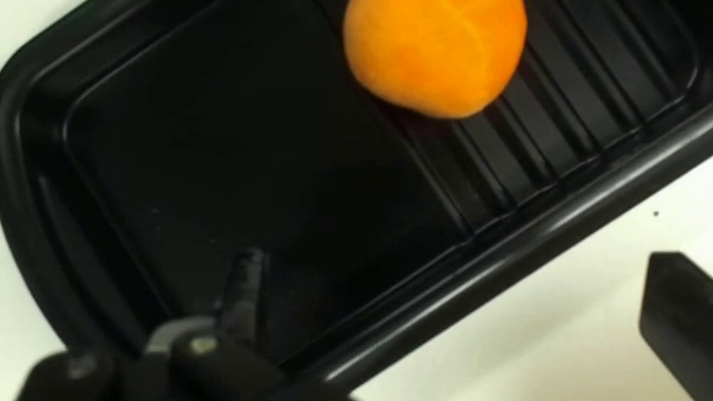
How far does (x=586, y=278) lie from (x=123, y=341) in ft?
0.528

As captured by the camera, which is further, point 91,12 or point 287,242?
point 287,242

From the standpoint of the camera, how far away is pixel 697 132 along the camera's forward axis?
0.221 metres

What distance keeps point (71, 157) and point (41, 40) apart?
44 millimetres

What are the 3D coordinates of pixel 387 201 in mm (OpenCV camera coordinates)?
(11, 0, 248)

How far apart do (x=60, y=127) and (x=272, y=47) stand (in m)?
0.082

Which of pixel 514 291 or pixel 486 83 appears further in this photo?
pixel 514 291

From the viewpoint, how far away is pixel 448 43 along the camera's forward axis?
0.202 metres

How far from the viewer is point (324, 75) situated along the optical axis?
0.811 ft

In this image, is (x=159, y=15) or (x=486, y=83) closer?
(x=486, y=83)

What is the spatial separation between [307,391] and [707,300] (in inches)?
3.33

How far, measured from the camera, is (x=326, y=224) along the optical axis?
24.8cm

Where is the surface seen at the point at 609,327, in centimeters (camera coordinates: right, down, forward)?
(8.9, 4.5, 25.2)

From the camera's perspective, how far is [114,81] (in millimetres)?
248

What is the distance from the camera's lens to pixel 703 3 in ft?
0.769

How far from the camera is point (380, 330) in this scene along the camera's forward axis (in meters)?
0.230

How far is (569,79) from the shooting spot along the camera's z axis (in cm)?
24.6
